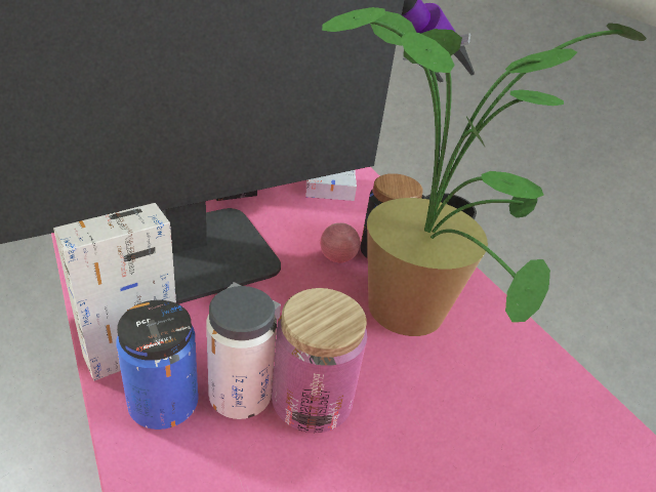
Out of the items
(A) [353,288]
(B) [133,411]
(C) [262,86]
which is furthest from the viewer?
(A) [353,288]

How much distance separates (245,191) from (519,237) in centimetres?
152.6

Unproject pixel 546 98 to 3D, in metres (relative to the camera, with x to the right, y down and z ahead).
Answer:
(0.221, -0.149, 0.578)

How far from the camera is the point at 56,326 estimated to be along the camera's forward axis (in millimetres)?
1466

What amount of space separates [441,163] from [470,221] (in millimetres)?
119

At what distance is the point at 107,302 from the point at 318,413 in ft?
0.773

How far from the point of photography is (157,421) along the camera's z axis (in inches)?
21.30

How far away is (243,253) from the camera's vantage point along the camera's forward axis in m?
0.777

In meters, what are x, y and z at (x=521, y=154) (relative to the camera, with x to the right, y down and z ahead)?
(0.879, -0.418, 2.593)

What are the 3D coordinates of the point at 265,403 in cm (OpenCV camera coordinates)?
(-6.5, 16.4, 58.0)

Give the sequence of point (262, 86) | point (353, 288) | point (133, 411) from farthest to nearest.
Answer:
point (353, 288) > point (262, 86) > point (133, 411)

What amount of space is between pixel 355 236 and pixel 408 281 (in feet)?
0.531

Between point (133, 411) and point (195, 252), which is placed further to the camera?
point (195, 252)

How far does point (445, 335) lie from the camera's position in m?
0.709

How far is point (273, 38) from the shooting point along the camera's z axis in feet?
2.110

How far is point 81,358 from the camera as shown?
61.4 cm

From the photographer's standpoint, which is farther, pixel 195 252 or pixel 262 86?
pixel 195 252

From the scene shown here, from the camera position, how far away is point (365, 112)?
0.779 m

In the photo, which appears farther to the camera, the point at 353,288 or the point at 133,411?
the point at 353,288

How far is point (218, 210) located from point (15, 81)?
36.8cm

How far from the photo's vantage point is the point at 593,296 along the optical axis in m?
1.826

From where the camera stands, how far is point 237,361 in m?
0.515

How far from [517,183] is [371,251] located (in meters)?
0.179
